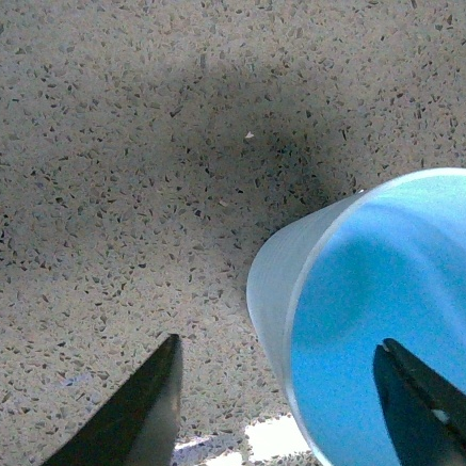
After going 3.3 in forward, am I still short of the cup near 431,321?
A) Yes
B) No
B

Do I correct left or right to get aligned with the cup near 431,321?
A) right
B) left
A

